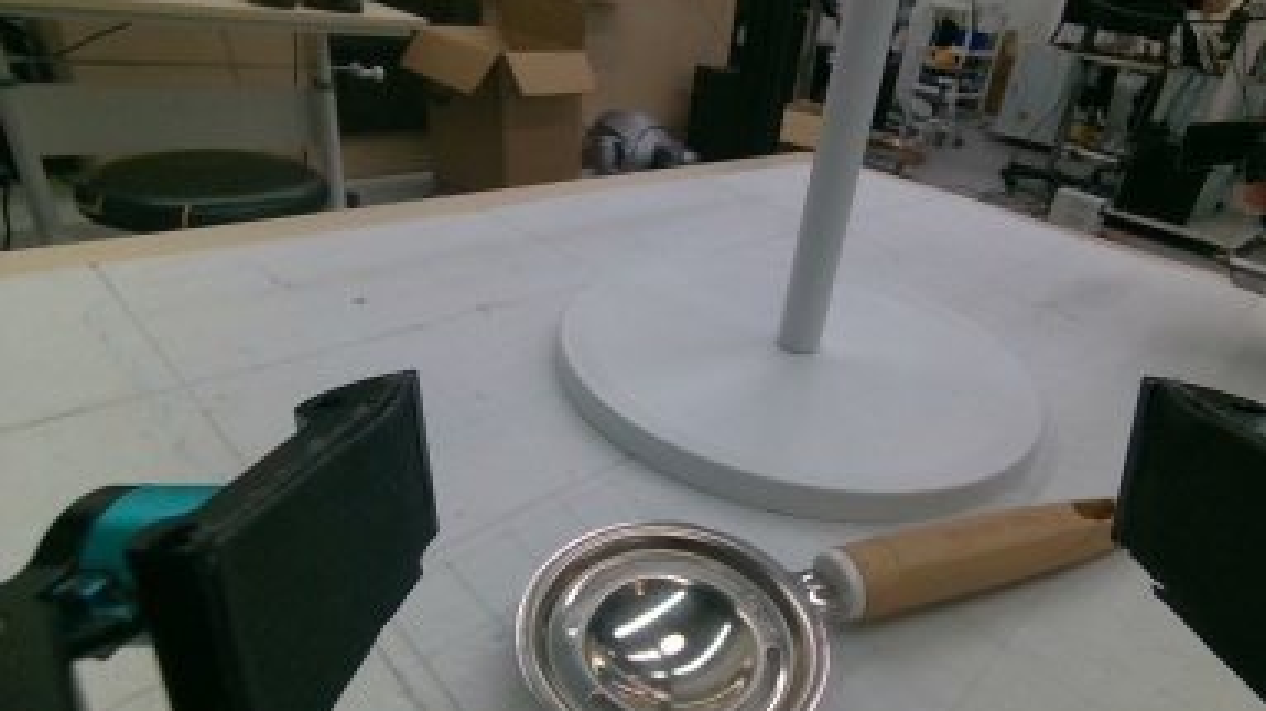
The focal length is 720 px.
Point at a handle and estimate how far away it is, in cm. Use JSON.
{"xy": [897, 570], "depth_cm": 19.1}
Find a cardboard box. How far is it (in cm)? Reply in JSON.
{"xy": [507, 71], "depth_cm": 209.0}
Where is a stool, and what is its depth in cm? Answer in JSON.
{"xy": [166, 190], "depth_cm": 99.1}
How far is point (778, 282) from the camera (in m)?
0.385
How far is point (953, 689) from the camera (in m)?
0.179
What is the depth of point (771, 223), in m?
0.515
